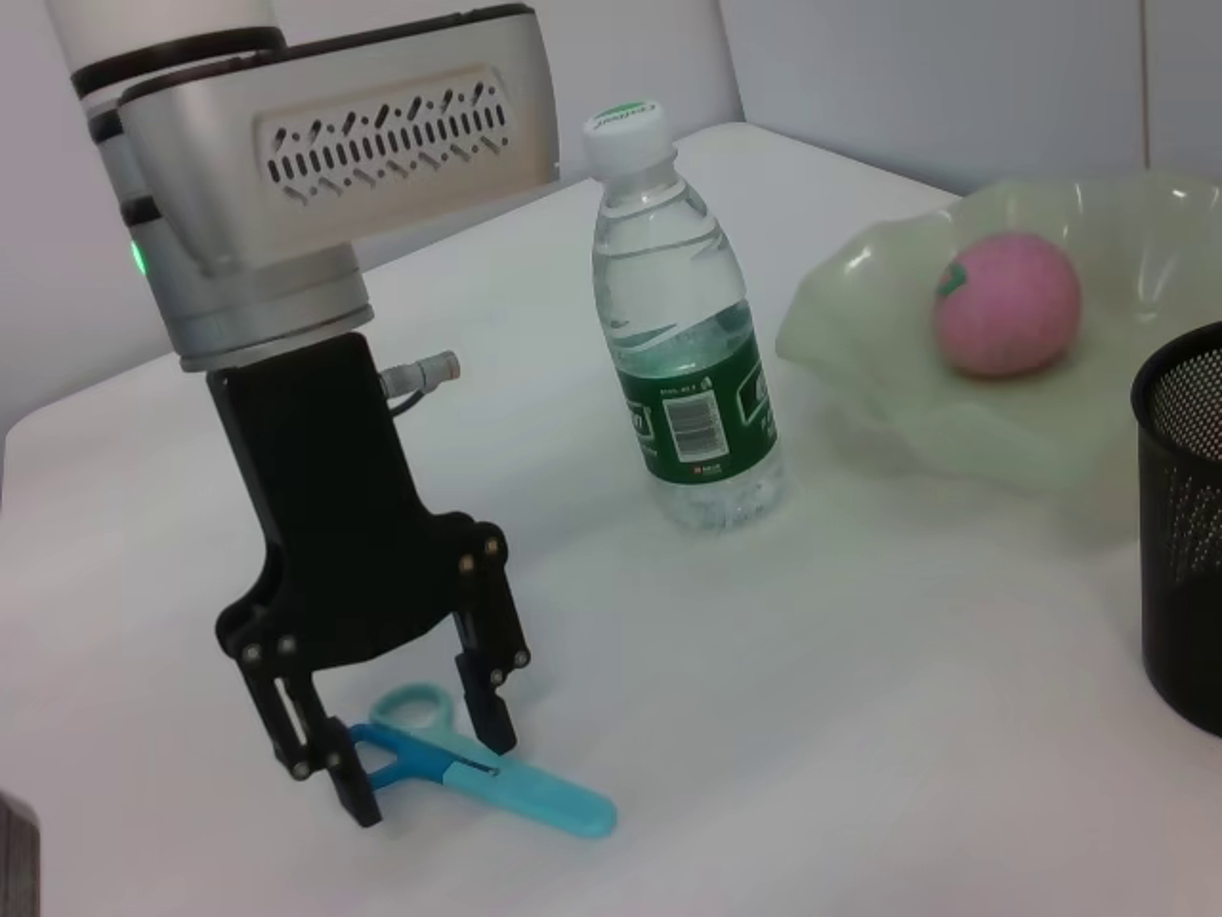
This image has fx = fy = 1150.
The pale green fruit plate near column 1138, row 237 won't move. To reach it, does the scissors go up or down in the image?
Up.
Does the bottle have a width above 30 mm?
Yes.
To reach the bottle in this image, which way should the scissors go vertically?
Up.
